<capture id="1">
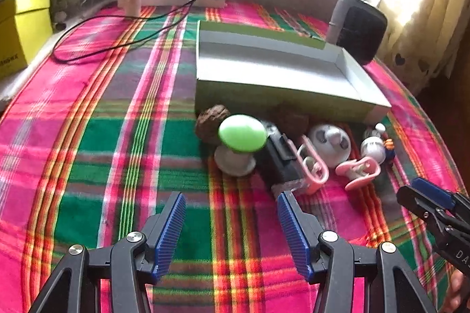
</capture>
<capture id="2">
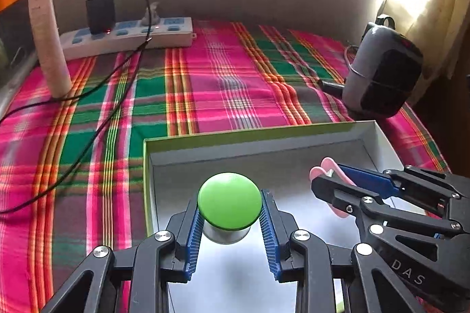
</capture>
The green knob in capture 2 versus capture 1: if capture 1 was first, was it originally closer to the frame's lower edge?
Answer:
No
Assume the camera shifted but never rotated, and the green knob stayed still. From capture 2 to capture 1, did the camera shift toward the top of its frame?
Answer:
No
